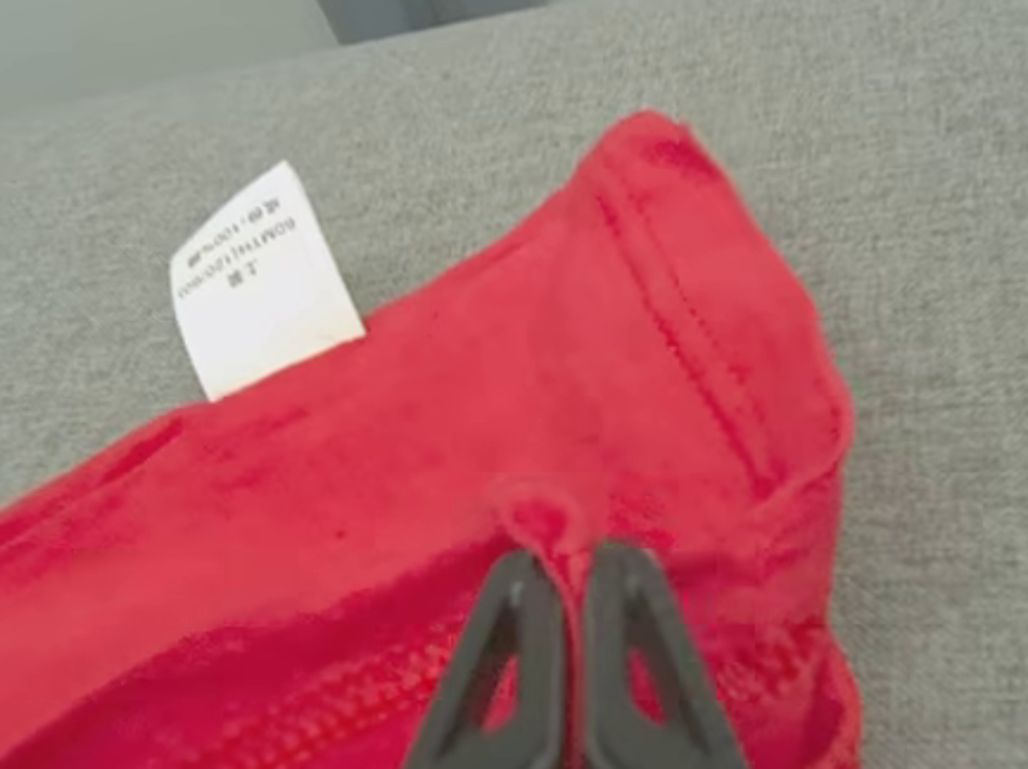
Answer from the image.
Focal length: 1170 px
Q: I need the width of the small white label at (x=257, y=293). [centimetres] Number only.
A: 2.5
